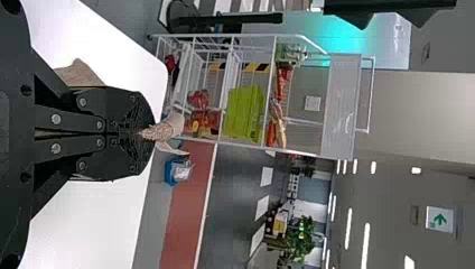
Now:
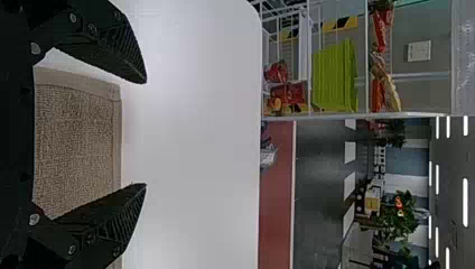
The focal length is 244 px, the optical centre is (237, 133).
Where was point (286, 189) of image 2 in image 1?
[198, 205]
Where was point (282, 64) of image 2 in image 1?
[204, 93]
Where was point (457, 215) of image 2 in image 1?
[342, 239]
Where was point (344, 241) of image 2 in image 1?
[250, 260]
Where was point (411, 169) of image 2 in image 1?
[317, 198]
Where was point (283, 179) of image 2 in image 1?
[197, 195]
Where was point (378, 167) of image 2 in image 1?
[290, 193]
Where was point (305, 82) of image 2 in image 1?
[221, 111]
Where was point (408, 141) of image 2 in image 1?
[317, 173]
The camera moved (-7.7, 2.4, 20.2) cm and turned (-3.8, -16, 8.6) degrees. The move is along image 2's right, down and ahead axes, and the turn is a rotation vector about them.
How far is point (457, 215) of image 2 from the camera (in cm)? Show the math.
Same point in image 1: (342, 239)
Lens distortion: small
With the camera's turn undone = (342, 239) rotated by (3.8, 16, -8.6) degrees = (449, 214)
Parallax in x = 449 - 457 = -8 px, too small to triangulate
Depth by eye: about 710.0 cm
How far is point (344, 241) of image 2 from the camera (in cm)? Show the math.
Same point in image 1: (250, 260)
Lens distortion: small
With the camera's turn undone = (250, 260) rotated by (3.8, 16, -8.6) degrees = (338, 239)
Parallax in x = 338 - 344 = -6 px, too small to triangulate
Depth by eye: about 610.9 cm
